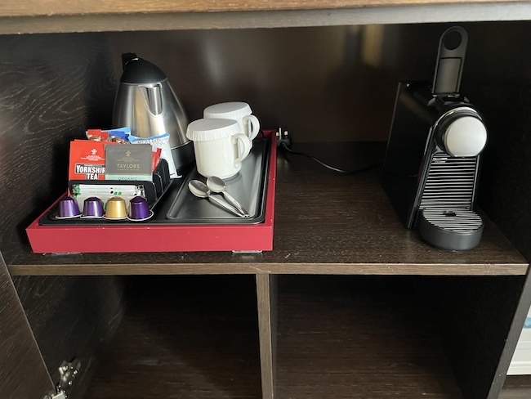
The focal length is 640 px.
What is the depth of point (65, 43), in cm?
110.9
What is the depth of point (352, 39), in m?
1.281
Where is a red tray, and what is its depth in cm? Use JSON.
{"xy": [161, 231], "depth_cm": 95.8}
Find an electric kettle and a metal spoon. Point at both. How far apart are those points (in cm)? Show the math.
Electric kettle: pixel (151, 107), depth ≈ 112.0 cm
Metal spoon: pixel (206, 192), depth ≈ 105.1 cm
Difference in the image plane ≈ 18.0 cm
Depth difference = 112.0 - 105.1 = 6.9 cm
Distance = sqrt(difference in the image plane^2 + depth difference^2) = sqrt(18.0^2 + 6.9^2) = 19.3 cm
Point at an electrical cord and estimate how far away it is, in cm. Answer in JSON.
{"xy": [327, 165], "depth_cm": 124.3}
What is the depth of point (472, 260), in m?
0.947
